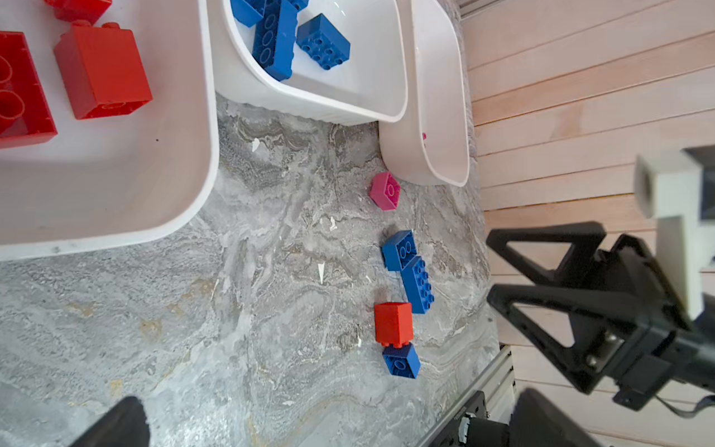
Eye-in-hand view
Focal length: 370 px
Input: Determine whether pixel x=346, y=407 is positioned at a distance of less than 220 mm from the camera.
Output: No
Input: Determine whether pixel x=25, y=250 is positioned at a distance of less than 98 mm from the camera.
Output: No
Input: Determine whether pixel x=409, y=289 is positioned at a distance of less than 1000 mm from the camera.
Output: Yes
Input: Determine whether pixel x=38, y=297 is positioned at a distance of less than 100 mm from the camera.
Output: No
